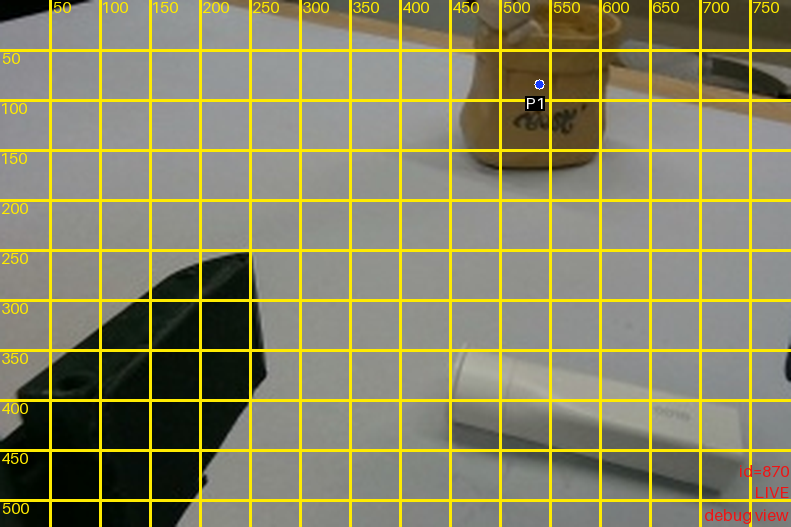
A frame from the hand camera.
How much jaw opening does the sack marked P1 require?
71 millimetres.
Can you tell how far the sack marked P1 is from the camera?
289 millimetres.
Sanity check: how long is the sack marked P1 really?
100 millimetres.
